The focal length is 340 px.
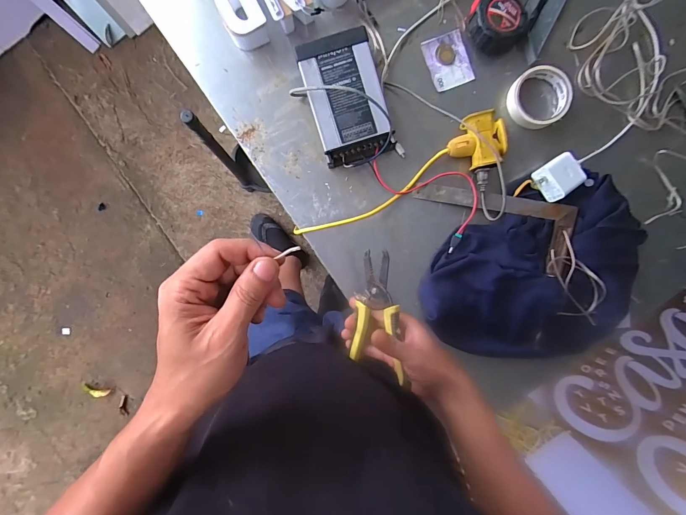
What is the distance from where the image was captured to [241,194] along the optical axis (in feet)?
4.259

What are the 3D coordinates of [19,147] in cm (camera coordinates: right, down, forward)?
(-125.0, -42.6, 130.4)

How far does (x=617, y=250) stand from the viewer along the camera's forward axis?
1.799 ft

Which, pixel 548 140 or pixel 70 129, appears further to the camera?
pixel 70 129

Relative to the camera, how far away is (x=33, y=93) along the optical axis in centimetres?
129.5

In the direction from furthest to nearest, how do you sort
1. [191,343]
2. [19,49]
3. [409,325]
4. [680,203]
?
[19,49] > [680,203] > [409,325] > [191,343]

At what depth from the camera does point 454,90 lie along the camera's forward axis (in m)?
0.556

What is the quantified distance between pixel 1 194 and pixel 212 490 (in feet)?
5.536

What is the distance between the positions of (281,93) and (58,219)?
1.284 meters

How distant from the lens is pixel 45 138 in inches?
51.35

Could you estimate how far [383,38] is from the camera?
0.553 meters

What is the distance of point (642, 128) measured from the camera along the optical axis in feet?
1.832

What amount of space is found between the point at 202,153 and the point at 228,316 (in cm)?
124.5

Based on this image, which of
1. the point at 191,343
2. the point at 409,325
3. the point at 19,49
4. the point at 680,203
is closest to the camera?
the point at 191,343

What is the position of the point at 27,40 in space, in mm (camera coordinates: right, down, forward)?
(-1183, -814, 1265)

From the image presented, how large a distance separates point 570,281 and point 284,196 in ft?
1.527

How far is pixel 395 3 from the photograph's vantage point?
548 mm

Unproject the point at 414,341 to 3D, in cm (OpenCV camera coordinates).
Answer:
(8.0, 9.5, 38.2)

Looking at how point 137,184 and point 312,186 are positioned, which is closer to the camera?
point 312,186

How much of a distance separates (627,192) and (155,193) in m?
1.428

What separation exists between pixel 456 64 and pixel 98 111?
134.8 cm

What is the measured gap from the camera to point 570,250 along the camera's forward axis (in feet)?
1.693

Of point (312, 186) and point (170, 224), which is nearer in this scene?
point (312, 186)
